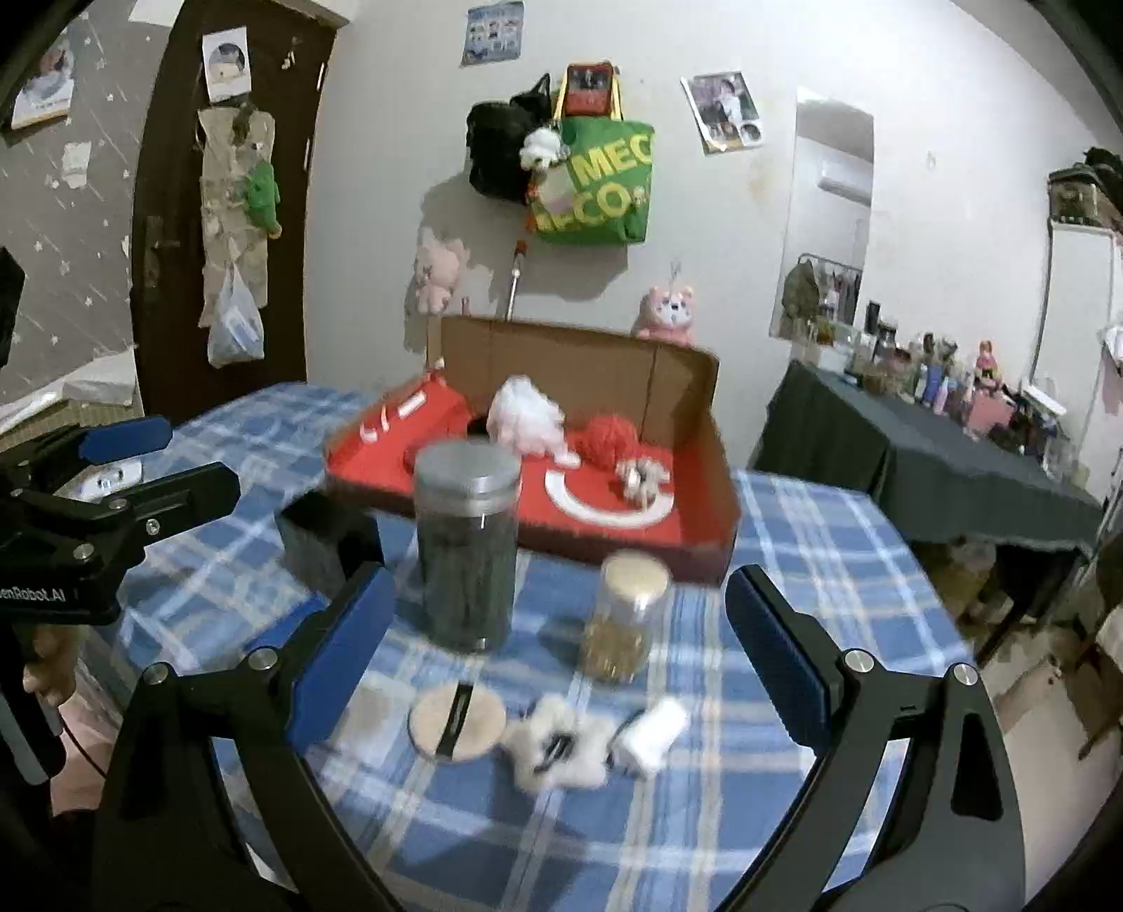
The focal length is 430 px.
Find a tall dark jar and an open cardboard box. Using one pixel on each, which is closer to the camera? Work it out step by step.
Tall dark jar: pixel (467, 548), depth ≈ 21.2 cm
Open cardboard box: pixel (716, 492), depth ≈ 37.2 cm
Compare the depths: 21.2 < 37.2
Closer: tall dark jar
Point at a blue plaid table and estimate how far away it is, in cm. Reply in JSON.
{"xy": [808, 534], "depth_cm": 40.3}
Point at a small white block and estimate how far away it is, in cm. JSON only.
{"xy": [653, 734], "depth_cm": 18.5}
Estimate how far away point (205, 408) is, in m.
1.097
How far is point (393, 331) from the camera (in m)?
1.486
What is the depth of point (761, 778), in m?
0.170
